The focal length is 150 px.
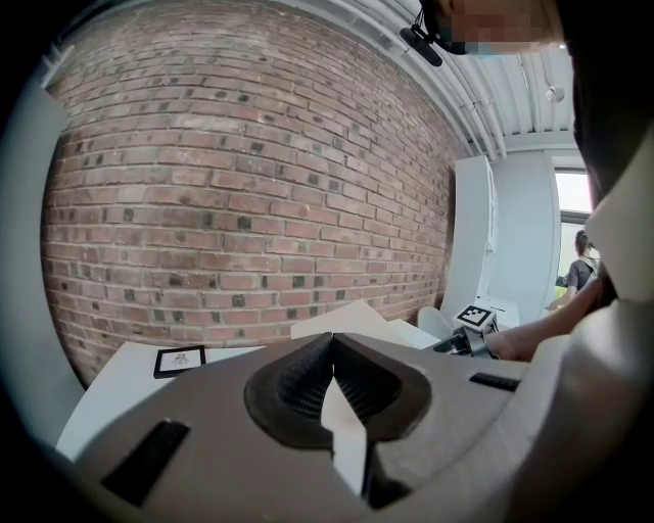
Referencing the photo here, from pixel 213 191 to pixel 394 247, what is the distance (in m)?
0.766

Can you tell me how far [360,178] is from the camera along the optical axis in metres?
0.574

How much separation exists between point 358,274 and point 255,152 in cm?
57.5

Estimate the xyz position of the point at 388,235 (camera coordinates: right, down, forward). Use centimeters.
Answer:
(28.4, -11.5, 69.9)

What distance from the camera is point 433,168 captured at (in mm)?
848

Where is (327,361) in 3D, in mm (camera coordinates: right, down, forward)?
(-1, 70, 96)

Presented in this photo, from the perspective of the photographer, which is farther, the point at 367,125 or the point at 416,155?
the point at 416,155

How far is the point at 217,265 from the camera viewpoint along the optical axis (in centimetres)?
38.7

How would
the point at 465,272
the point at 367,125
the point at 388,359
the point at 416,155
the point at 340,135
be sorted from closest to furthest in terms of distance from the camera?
the point at 388,359 < the point at 340,135 < the point at 367,125 < the point at 416,155 < the point at 465,272

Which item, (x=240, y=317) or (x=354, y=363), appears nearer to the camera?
(x=354, y=363)

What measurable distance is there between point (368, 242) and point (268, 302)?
0.456m

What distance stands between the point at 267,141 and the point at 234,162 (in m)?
0.123

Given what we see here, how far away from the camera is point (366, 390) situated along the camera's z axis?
0.233 feet

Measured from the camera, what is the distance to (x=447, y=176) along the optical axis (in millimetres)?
962

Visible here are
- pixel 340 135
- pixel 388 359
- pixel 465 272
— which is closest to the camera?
pixel 388 359

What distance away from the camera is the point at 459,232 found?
93.7cm

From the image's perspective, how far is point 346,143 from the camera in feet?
1.710

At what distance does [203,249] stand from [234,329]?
0.877 ft

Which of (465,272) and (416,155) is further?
(465,272)

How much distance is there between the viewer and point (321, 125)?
460 mm

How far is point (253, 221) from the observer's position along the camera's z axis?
421 mm

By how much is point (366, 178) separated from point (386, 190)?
0.131 metres

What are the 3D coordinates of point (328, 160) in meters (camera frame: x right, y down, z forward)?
(-0.001, -0.356, 0.499)
